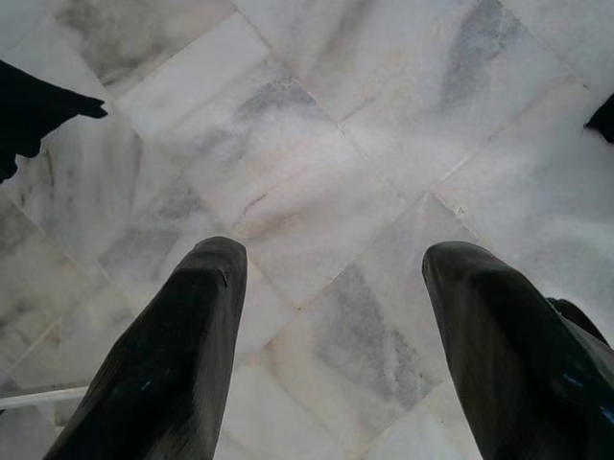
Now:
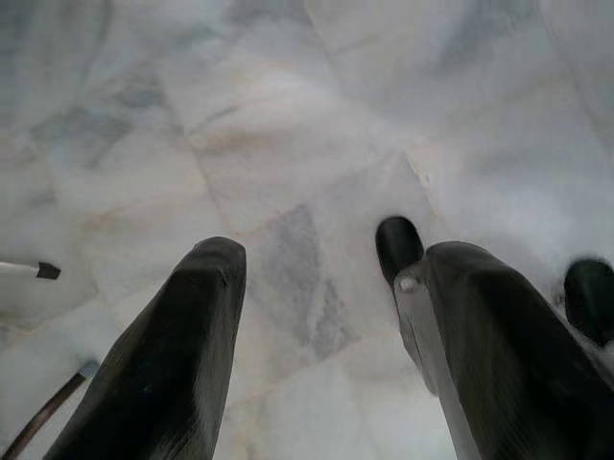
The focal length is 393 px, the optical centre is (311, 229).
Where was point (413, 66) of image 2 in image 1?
[417, 111]
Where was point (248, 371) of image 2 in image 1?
[343, 436]
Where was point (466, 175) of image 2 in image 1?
[499, 197]
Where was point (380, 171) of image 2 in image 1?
[414, 215]
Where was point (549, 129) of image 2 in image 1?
[569, 131]
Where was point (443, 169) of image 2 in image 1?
[475, 197]
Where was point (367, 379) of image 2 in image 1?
[461, 420]
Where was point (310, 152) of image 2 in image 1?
[344, 216]
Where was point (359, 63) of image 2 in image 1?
[366, 123]
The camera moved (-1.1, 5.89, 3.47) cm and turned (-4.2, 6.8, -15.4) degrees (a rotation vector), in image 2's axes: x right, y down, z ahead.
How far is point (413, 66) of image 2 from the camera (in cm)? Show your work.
Same point in image 1: (417, 111)
Lens distortion: small
With the camera's turn undone = (417, 111) rotated by (4.2, -6.8, 15.4) degrees = (401, 109)
Parallax in y = 109 - 66 = 43 px
Pixels from centre = 109 - 229 = -120 px
Depth = (focal length * move down - pixels from centre * move ahead) / parallax = (393 * 5.89 - (-120) * 3.47) / 43 = (2314.77 - (-416.4)) / 43 = 2731.17 / 43 = 63.5 cm
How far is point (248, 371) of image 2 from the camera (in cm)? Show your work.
Same point in image 1: (343, 436)
Lens distortion: small
With the camera's turn undone = (343, 436) rotated by (4.2, -6.8, 15.4) degrees = (246, 397)
Parallax in y = 397 - 371 = 26 px
Pixels from centre = 397 - 229 = 168 px
Depth = (focal length * move down - pixels from centre * move ahead) / parallax = (393 * 5.89 - 168 * 3.47) / 26 = (2314.77 - 582.96) / 26 = 1731.81 / 26 = 66.6 cm
